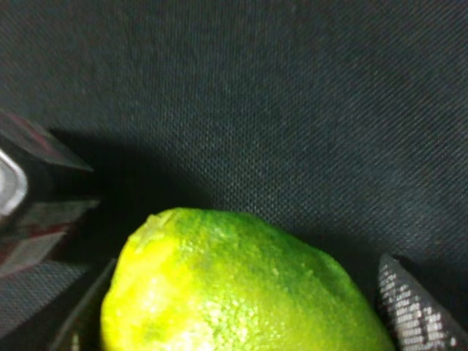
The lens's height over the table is 18.0 cm.
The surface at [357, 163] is 0.0 cm above the table.
